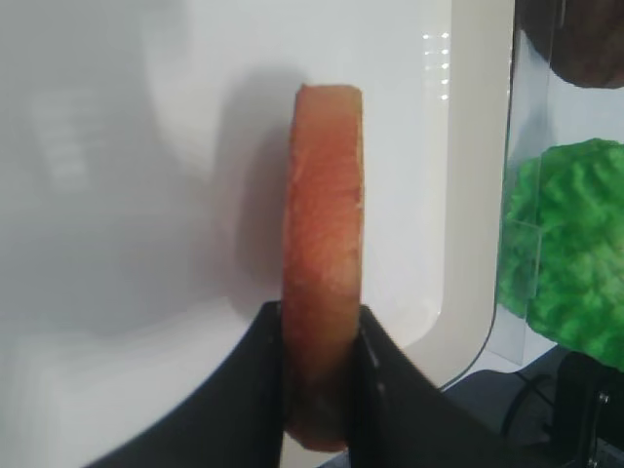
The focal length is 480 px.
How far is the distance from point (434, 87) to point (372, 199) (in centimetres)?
5.4

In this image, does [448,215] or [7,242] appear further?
[448,215]

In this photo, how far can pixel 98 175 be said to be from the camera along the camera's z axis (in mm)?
136

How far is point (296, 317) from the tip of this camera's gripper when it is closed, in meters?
0.030

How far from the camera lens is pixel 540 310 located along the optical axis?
0.262 m

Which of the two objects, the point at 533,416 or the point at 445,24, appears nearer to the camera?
the point at 445,24

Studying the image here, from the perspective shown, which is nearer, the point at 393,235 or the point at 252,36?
the point at 252,36

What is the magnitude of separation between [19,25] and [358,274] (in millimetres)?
102

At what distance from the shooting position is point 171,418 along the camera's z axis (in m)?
0.070

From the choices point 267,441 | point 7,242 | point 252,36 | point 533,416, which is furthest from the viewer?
point 533,416

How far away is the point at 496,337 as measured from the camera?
0.260 metres

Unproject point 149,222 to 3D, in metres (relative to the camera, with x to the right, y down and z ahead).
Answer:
(-0.051, 0.003, 0.148)

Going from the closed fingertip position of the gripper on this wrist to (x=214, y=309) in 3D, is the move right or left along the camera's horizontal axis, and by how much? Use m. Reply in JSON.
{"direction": "left", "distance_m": 0.036}

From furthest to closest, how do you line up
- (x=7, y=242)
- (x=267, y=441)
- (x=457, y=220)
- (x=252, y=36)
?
1. (x=457, y=220)
2. (x=252, y=36)
3. (x=7, y=242)
4. (x=267, y=441)

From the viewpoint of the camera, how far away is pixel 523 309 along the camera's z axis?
0.819 ft

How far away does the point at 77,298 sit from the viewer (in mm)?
142

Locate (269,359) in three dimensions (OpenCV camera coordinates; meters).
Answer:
(-0.008, 0.027, 0.089)

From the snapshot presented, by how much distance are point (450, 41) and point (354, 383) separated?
0.513ft

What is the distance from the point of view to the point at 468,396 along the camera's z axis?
323mm

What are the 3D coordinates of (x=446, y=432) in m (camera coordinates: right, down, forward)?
(0.018, 0.030, 0.066)

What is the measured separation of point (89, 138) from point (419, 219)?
0.143m

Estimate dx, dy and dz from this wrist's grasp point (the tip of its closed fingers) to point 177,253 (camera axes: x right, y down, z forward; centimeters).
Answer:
(-4.5, -1.4, 3.5)

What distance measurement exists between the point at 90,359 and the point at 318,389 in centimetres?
8.9

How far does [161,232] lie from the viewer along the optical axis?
15.1 centimetres

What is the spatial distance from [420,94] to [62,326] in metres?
0.155

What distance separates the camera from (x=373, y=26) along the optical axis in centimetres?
17.6

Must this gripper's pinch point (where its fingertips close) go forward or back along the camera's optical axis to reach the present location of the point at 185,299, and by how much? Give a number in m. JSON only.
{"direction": "forward", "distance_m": 0.041}
